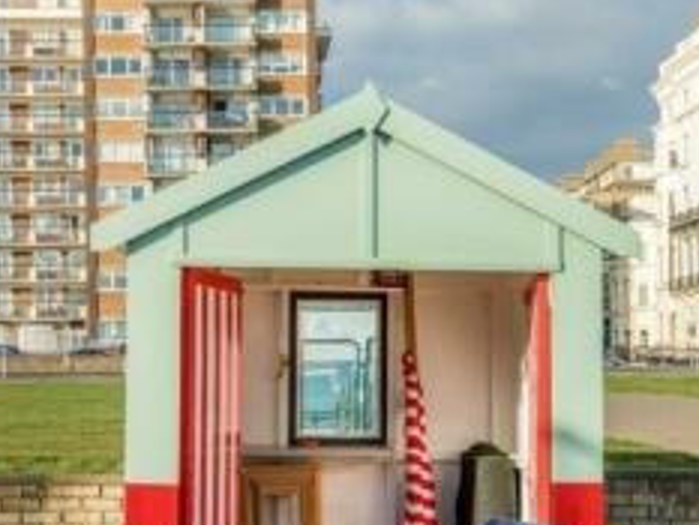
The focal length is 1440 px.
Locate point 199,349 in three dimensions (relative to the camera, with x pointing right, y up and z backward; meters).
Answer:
(-0.78, -0.46, -7.49)

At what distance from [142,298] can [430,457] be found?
2631 millimetres

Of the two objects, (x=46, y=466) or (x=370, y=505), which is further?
(x=46, y=466)

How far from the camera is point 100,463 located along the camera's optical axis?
48.0ft

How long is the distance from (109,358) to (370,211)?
5047 centimetres

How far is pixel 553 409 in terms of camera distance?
24.0ft

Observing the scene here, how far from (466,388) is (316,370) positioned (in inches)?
38.9

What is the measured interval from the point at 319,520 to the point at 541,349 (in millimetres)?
2297

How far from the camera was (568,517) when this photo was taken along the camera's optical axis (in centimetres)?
729

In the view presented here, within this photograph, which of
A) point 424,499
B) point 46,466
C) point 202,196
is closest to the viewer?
point 202,196

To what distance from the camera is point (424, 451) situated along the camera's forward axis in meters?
8.84

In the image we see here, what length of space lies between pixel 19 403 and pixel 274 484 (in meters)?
21.9

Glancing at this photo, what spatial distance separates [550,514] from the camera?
23.8ft

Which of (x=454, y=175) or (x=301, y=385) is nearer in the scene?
(x=454, y=175)

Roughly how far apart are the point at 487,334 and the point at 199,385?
8.41 ft

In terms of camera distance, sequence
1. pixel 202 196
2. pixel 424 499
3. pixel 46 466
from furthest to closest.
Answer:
pixel 46 466
pixel 424 499
pixel 202 196

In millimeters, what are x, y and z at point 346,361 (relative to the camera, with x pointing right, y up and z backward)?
(-19, -651, -9386)

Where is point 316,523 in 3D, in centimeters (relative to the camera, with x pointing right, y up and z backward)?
(-21, -165, -897)

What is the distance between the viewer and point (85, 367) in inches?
2108

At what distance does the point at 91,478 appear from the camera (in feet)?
32.3

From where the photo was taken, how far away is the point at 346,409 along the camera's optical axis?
30.7 feet

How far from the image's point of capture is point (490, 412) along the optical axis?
932cm
